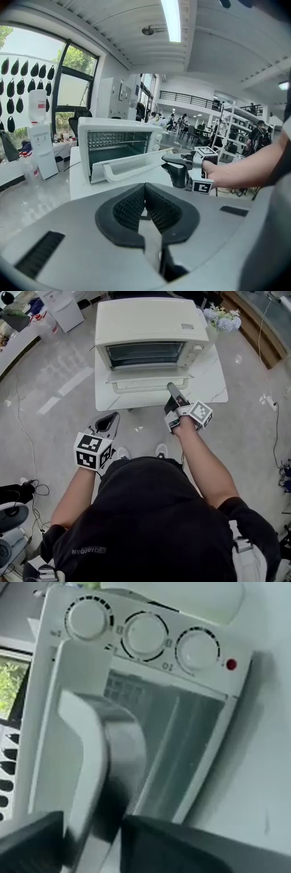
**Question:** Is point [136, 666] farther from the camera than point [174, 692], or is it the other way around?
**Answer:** Point [174, 692]

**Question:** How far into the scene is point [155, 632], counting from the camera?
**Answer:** About 7.9 in

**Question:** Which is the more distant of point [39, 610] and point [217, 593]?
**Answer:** Point [39, 610]

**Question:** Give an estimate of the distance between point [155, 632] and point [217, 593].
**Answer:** About 7.7 in

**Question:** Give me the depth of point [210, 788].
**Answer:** About 11.6 in

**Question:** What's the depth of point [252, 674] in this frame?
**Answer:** About 10.5 in

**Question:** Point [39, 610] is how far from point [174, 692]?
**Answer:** About 78.9 in

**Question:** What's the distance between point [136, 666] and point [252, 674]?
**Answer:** About 6.3 in

